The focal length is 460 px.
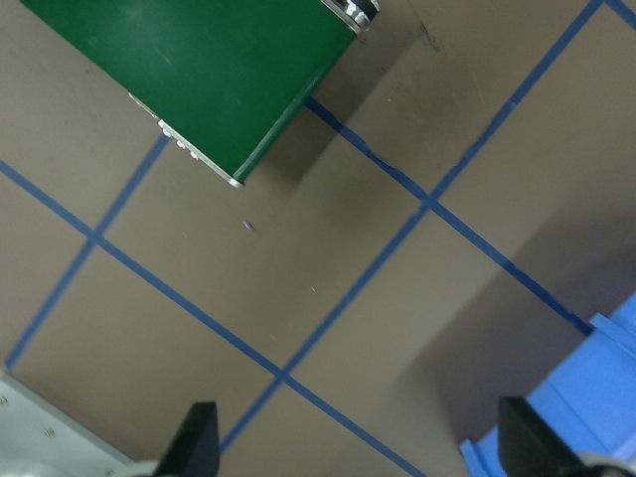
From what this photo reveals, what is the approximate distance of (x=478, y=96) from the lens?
17.00 inches

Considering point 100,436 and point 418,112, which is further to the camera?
point 100,436

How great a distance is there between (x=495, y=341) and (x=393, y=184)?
0.651 feet

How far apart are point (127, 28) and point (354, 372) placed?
38.5cm

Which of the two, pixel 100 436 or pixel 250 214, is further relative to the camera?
pixel 100 436

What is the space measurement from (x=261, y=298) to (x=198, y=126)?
0.620ft

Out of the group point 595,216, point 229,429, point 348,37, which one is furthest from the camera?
point 229,429

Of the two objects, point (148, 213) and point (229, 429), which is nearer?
point (148, 213)

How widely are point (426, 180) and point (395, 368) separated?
0.201 meters

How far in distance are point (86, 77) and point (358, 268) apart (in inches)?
12.66

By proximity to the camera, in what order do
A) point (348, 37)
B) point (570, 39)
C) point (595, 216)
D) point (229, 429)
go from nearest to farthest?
point (348, 37)
point (570, 39)
point (595, 216)
point (229, 429)

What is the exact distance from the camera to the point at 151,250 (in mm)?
470

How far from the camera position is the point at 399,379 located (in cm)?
49.3

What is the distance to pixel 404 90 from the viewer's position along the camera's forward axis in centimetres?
43.2

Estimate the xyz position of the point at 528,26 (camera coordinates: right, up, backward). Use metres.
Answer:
(0.188, 0.193, -0.418)

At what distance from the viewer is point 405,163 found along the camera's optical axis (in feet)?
1.463

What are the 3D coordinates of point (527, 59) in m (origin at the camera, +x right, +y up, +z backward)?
(0.190, 0.165, -0.424)

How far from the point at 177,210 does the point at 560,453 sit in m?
0.412

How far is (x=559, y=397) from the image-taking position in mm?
457

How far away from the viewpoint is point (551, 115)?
433 millimetres

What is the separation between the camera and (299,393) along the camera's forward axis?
0.499 meters

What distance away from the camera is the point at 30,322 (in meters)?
0.490

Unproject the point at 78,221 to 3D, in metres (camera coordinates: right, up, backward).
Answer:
(-0.248, 0.017, -0.466)
